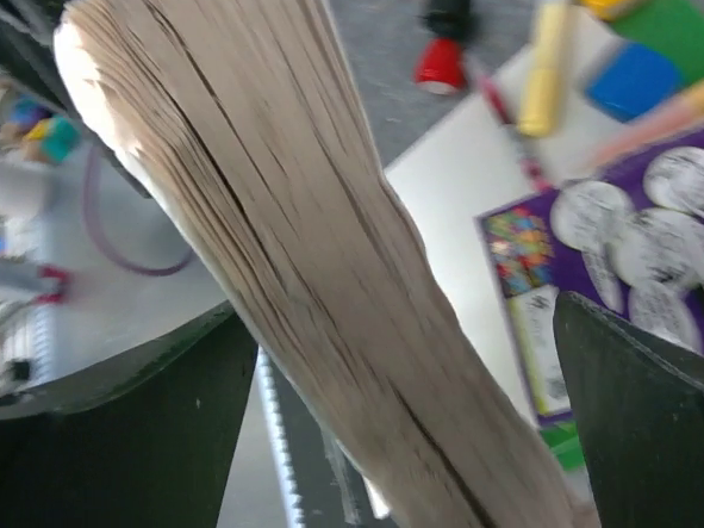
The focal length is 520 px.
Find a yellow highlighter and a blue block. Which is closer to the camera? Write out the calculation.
Yellow highlighter: at (540, 113), depth ≈ 34.8 cm
Blue block: at (637, 81), depth ≈ 31.4 cm
Depths: 31.4 < 34.8
Closer: blue block
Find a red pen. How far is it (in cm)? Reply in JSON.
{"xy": [529, 163], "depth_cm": 35.1}
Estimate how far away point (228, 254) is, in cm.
9.0
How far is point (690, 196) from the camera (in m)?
0.27
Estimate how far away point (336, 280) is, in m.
0.10
